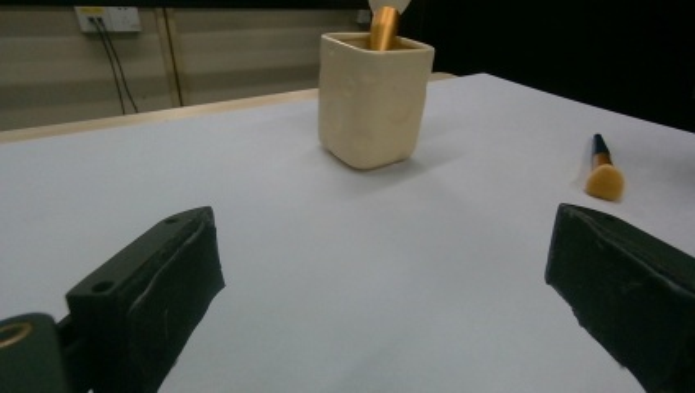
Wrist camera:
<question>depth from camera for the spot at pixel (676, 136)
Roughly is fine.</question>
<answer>The depth at the spot at pixel (676, 136) is 483 millimetres.</answer>
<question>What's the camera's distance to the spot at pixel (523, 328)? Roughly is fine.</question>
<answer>The estimated depth of the spot at pixel (523, 328) from the camera is 200 millimetres.</answer>
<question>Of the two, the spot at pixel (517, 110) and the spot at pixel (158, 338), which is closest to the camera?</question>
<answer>Weighing the spot at pixel (517, 110) against the spot at pixel (158, 338) for camera distance, the nearer is the spot at pixel (158, 338).</answer>
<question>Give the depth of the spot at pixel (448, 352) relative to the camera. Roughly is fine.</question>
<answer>In camera coordinates, the spot at pixel (448, 352) has a depth of 183 millimetres.</answer>
